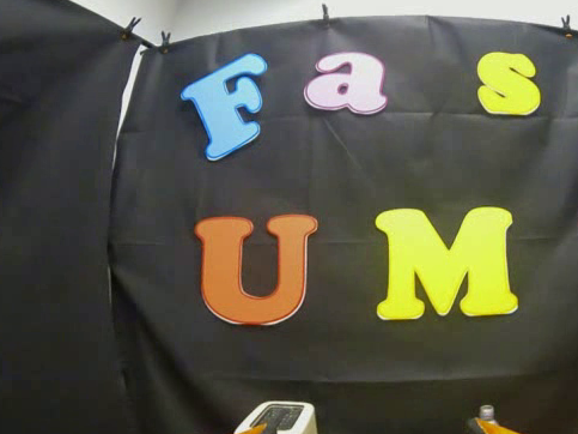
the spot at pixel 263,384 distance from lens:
85.7cm
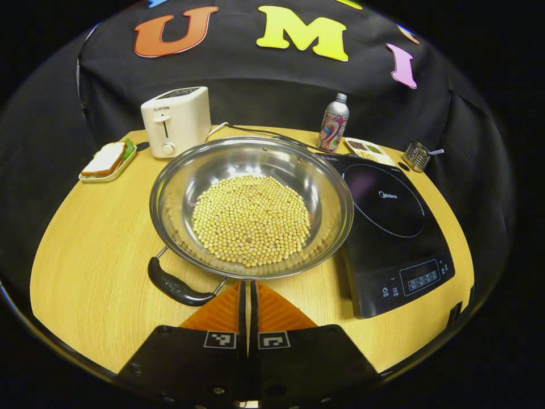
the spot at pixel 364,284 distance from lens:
16.9cm
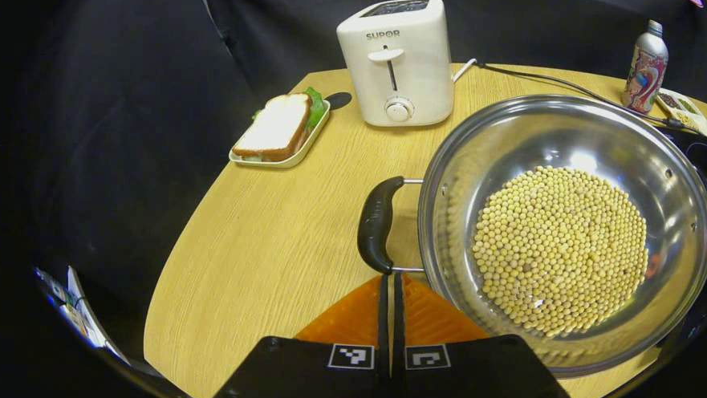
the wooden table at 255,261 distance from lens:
24.7cm
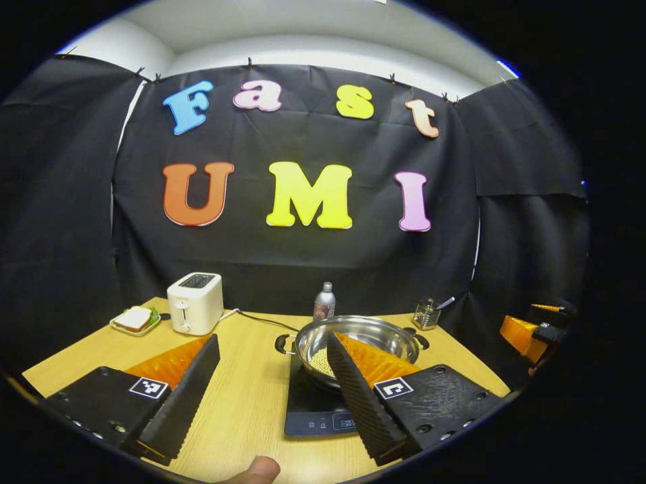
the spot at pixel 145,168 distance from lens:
66.4cm
